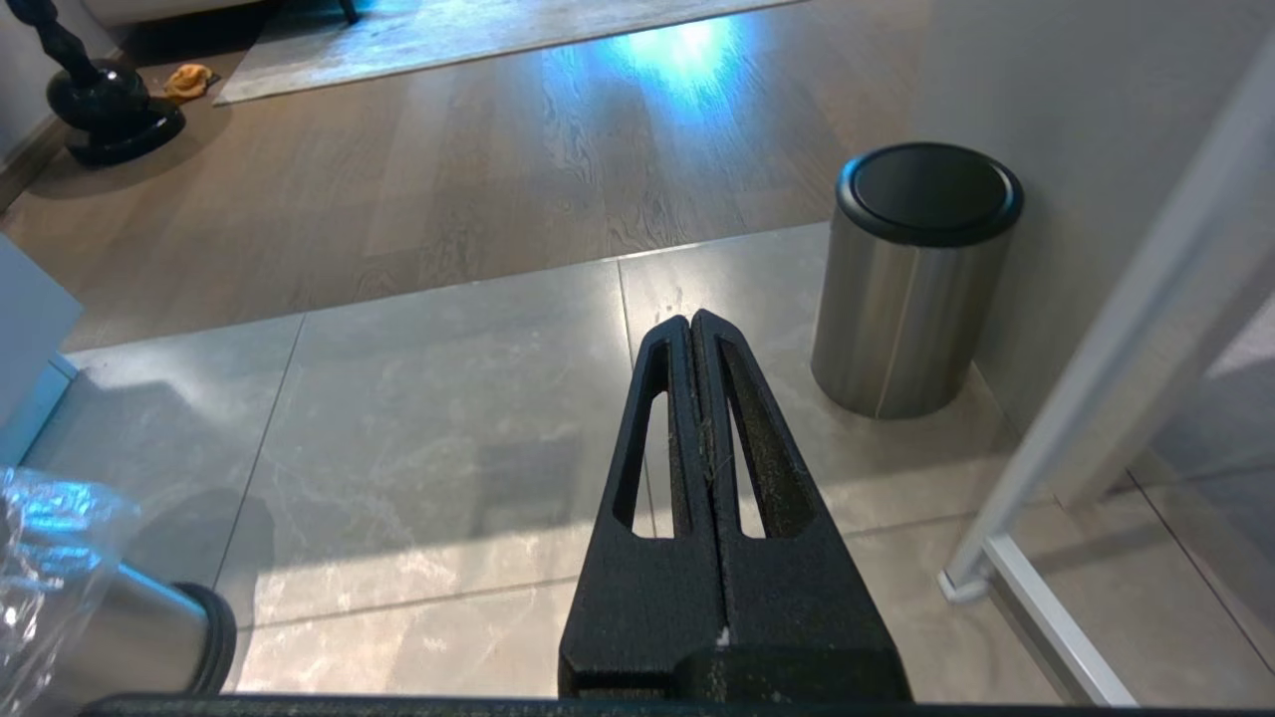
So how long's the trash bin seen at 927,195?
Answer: 354 mm
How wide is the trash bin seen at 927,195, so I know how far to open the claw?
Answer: 194 mm
